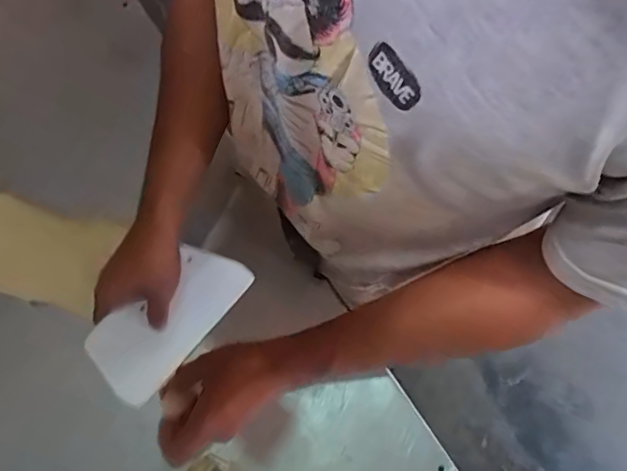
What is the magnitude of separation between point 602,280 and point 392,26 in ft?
0.62

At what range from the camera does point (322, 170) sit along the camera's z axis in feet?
1.17

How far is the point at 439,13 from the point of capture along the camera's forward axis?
0.632ft

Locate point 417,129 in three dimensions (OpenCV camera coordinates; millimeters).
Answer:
(52, -52, 241)

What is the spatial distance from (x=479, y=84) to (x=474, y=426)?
132.1cm

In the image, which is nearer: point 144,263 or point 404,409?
point 144,263

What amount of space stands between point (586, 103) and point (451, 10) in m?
0.06

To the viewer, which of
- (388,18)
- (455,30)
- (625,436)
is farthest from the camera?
(625,436)

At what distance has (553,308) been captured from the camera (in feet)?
1.13

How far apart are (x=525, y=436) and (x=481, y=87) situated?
1.39 metres

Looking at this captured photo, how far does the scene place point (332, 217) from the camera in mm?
405

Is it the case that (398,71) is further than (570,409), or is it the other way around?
(570,409)

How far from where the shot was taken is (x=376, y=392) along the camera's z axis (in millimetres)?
578

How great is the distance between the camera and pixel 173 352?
554 mm

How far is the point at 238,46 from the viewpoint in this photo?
0.35m

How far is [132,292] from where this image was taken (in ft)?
1.52

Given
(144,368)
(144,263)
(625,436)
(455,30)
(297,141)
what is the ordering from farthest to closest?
(625,436)
(144,368)
(144,263)
(297,141)
(455,30)

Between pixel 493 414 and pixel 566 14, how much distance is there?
1378mm

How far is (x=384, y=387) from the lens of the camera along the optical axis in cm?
58.0

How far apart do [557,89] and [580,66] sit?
0.46 inches

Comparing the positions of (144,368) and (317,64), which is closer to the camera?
(317,64)

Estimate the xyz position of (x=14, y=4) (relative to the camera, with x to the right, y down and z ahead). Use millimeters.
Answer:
(-483, -372, 786)

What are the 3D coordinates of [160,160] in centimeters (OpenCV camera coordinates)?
(-13.8, -6.7, 44.0)
